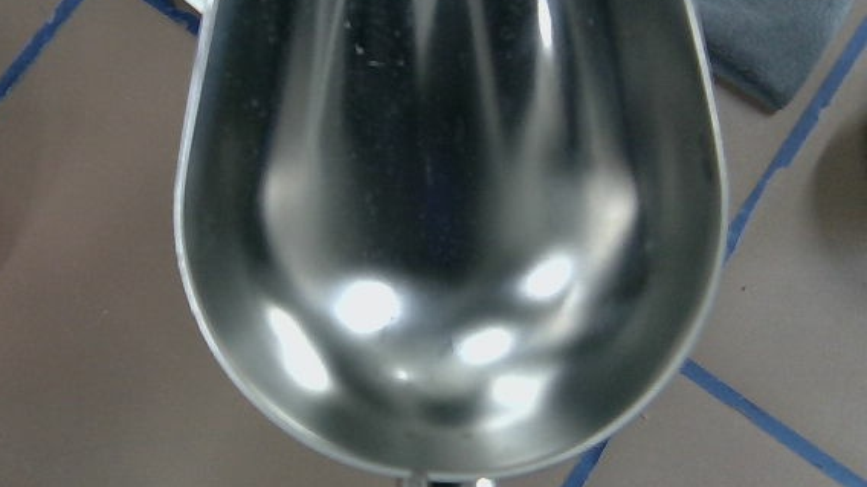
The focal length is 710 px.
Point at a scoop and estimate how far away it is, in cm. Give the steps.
Location: (451, 183)
Edges: (176, 221), (722, 221)
Size in pixels = 722 - 176 = 546 px
Actual size ≈ 11.3 cm
Distance from the camera = focal length × actual size / size in pixels = 710 × 11.3 / 546 = 14.7 cm
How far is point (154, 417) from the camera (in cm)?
39.0
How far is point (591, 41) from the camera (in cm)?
15.8
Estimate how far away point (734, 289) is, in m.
0.409
